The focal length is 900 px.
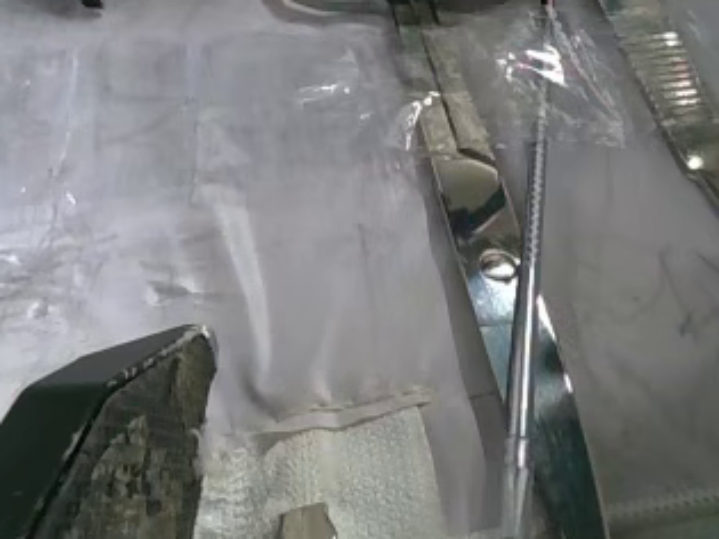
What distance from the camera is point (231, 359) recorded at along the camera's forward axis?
4.24 inches

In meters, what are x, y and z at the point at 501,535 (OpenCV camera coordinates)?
(0.014, 0.027, 0.092)

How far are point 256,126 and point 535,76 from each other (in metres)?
0.04

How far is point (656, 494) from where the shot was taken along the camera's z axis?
9.4cm

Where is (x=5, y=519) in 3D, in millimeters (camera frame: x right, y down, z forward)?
(-23, 16, 63)

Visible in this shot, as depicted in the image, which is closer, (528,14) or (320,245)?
(320,245)

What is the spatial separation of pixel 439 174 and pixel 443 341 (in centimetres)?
2.8

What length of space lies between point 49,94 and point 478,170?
0.210ft

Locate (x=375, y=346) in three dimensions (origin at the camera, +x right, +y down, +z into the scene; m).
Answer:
(0.002, 0.009, 0.108)

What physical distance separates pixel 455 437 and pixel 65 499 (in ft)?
0.15

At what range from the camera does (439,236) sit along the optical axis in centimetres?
11.9

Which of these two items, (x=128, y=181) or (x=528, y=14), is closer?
(x=128, y=181)

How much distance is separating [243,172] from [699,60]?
0.241 ft

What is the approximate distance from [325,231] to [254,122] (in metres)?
0.02

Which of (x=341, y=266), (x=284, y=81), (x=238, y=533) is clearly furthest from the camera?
(x=284, y=81)

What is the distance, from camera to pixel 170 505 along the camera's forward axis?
0.09 meters

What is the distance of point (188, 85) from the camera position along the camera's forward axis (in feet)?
0.46

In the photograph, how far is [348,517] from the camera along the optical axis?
0.310ft

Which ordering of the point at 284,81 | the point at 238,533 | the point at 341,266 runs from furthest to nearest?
the point at 284,81 → the point at 341,266 → the point at 238,533

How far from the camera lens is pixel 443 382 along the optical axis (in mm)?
104

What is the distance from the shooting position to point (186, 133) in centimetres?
13.3

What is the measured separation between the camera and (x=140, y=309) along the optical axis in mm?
113

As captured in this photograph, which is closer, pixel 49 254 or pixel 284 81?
pixel 49 254
